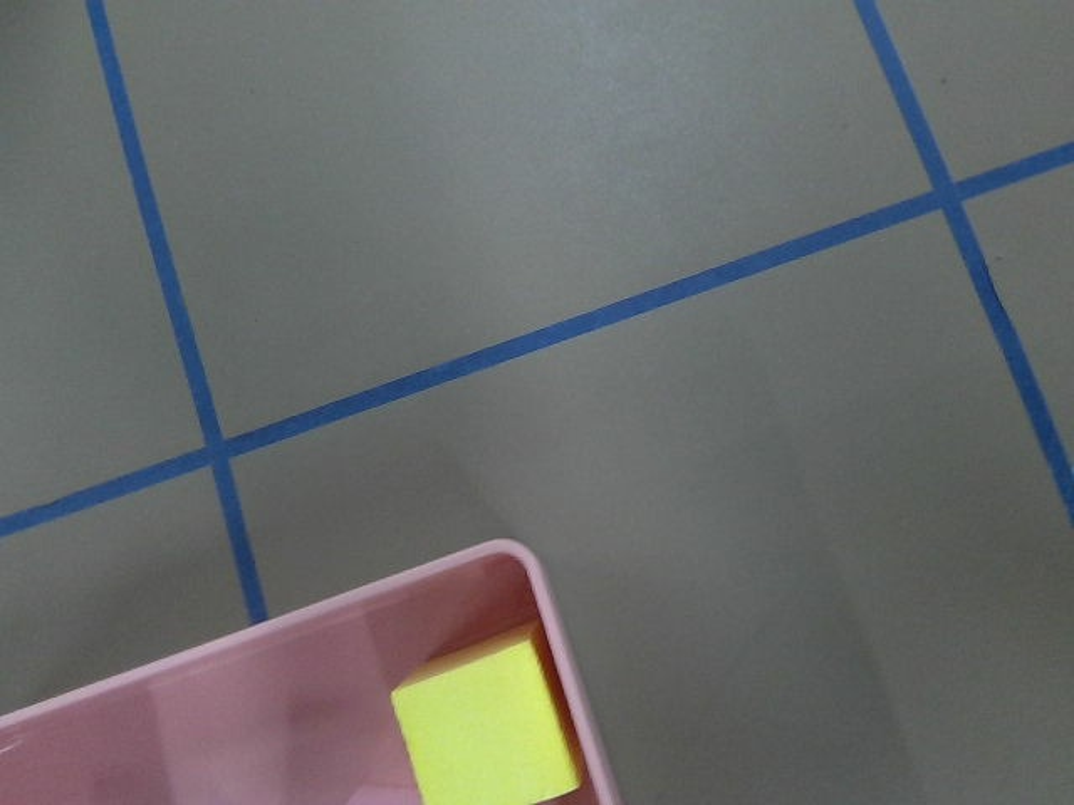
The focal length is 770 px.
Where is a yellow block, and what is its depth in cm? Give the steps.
Position in the image: (479, 716)
Edge pixels: (408, 752), (555, 706)
Size in the image = √((555 - 408)² + (752 - 706)²) = 154 px
Real size ≈ 6.2 cm
Depth = focal length × real size / size in the image = 770 × 6.2 / 154 = 31.0 cm
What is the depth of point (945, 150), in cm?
39.2
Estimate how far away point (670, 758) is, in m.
0.368
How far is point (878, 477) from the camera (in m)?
0.377
